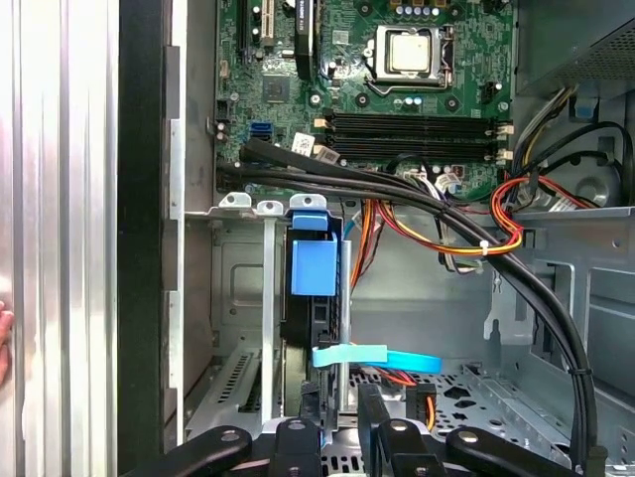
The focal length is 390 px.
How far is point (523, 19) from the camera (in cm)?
32.6
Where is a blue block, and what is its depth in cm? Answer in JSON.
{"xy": [314, 267], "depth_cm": 18.6}
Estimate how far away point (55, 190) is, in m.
0.336
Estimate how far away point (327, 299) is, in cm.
19.1
